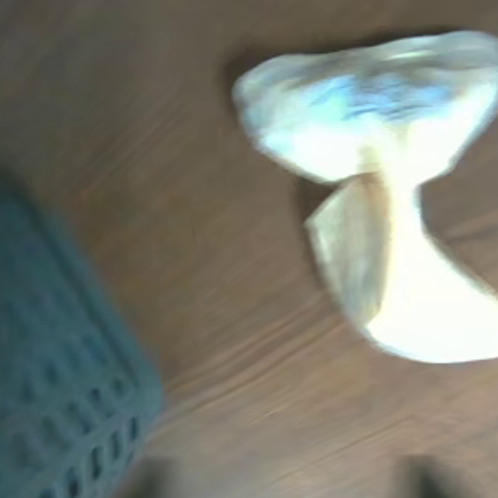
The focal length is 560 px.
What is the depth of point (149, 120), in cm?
38.0
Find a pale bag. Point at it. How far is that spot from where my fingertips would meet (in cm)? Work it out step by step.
Where the fingertips would meet: at (292, 484), depth: about 9.5 cm
Pale bag: at (365, 116), depth: about 26.1 cm
Ahead = object depth - fingertip depth = 26.1 - 9.5 = 16.6 cm
Right of the fingertips: about 3.3 cm
Down from the fingertips: about -11.0 cm
Straight-line distance = sqrt(ahead^2 + right^2 + down^2) = sqrt(16.6^2 + 3.3^2 + (-11.0)^2) = 20.2 cm
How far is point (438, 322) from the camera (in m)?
0.291
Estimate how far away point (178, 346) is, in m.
0.408
